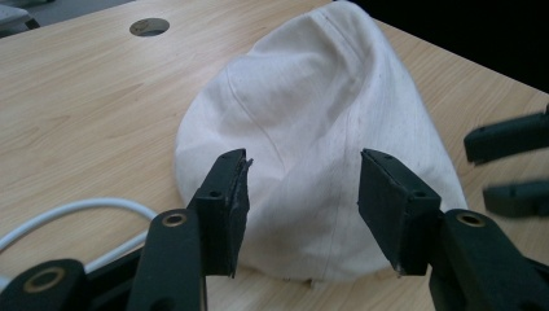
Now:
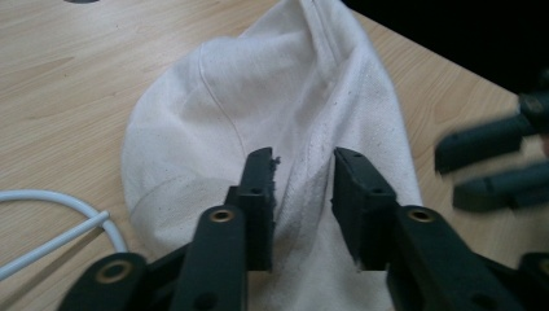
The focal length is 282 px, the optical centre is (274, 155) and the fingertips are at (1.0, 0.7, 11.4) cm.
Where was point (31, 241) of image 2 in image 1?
[112, 241]
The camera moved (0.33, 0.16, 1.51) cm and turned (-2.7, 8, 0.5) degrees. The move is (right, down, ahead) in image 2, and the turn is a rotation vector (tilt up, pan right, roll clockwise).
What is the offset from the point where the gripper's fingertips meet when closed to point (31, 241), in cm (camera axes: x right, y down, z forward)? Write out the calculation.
Match in image 1: (112, 241)
Lens distortion: small
Corrected for the turn = (112, 241) rotated by (2.7, -8, -0.5) degrees = (58, 236)
Disparity in x = 58 - 31 = 27 px
Pixels from centre = 58 - 274 = -216 px
Depth = (focal length * move right - pixels from centre * move ahead) / disparity = (282 * 0.33 - (-216) * 1.51) / 27 = (93.06 - (-326.16)) / 27 = 419.22 / 27 = 15.5 cm
Right of the camera ~ -13.5 cm
Down from the camera ~ 4.8 cm
Offset = (right, down, depth) - fingertips = (-13.5, 4.8, 15.5) - (1.0, 0.7, 11.4) = (-14.5, 4.1, 4.1) cm
Would the fingertips close on that exact spot? no
